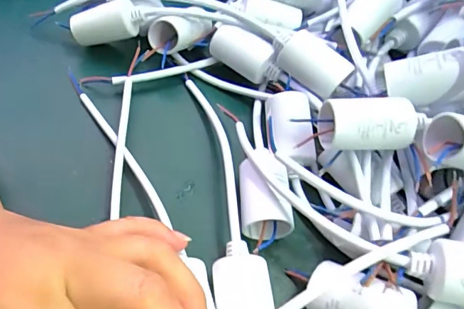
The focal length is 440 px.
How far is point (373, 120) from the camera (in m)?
0.23
